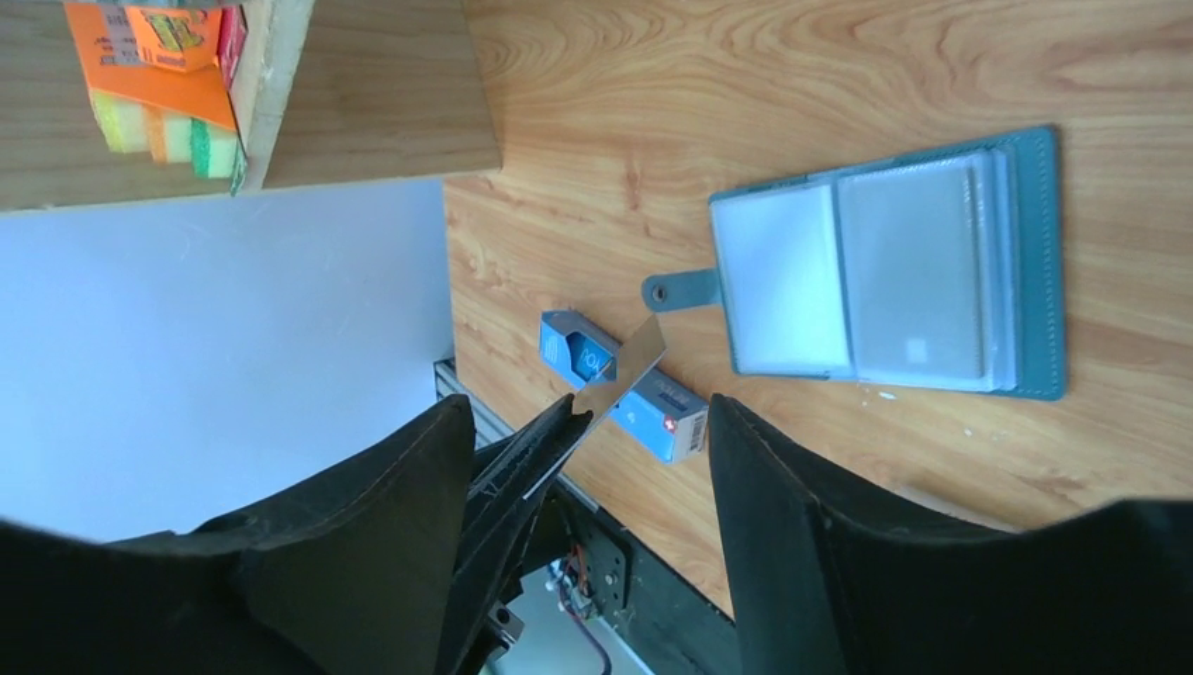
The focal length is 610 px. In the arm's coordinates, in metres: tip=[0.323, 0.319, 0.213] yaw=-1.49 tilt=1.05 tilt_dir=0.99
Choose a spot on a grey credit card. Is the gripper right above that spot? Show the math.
Grey credit card: at (916, 270)
Where the gripper would land: (938, 294)
Offset right in the picture ≈ -0.010 m
Offset up in the picture ≈ 0.009 m
Picture right, in the arm's axes = (cos(yaw), sin(yaw)) = (cos(-1.49), sin(-1.49)) = (0.081, -0.997)
Picture up, in the arm's axes = (-sin(yaw), cos(yaw)) = (0.997, 0.081)
Move = offset right * picture right + offset up * picture up = -0.010 * (0.081, -0.997) + 0.009 * (0.997, 0.081) = (0.008, 0.011) m
New position = tip + move = (0.323, 0.319) + (0.008, 0.011) = (0.331, 0.330) m
Distance to move = sqrt(0.008^2 + 0.011^2) = 0.014 m
Lined up (within 0.02 m)? 0.014 < 0.02, so yes
